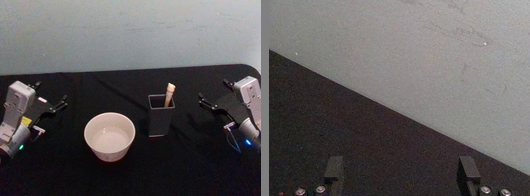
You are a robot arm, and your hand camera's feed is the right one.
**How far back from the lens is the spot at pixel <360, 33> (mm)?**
420 millimetres

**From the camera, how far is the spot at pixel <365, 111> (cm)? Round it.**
42 centimetres

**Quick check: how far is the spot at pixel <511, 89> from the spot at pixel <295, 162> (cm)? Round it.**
30 centimetres

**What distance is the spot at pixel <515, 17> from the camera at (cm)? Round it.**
36 centimetres

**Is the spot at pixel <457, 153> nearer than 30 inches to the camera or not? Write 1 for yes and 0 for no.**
1

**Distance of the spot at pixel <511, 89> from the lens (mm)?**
403 millimetres

